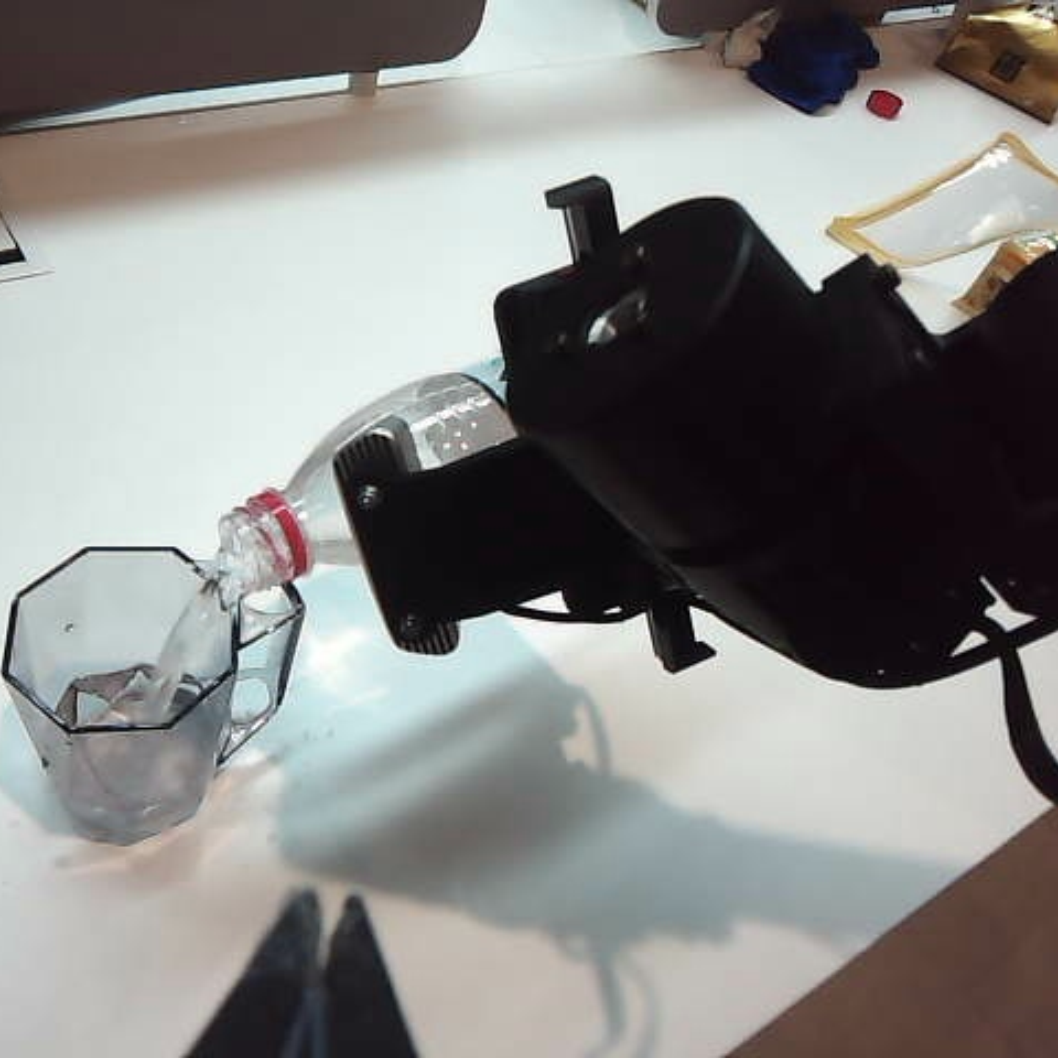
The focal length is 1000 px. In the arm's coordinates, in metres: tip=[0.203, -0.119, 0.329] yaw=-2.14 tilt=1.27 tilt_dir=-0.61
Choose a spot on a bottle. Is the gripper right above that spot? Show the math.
Bottle: at (287, 530)
Going straight down, the gripper lands: below the picture
Gap right in the picture ~ -0.020 m
Gap up in the picture ~ 0.198 m
Picture right, in the arm's axes = (cos(yaw), sin(yaw)) = (cos(-2.14), sin(-2.14)) = (-0.539, -0.842)
Picture up, in the arm's axes = (-sin(yaw), cos(yaw)) = (0.842, -0.539)
Move = gap right * picture right + gap up * picture up = -0.020 * (-0.539, -0.842) + 0.198 * (0.842, -0.539) = (0.177, -0.090) m
New position = tip + move = (0.203, -0.119) + (0.177, -0.090) = (0.380, -0.209) m
Distance to move = sqrt(0.177**2 + (-0.090)**2) = 0.199 m
Lined up (within 0.02 m)? 0.199 >= 0.02, so no
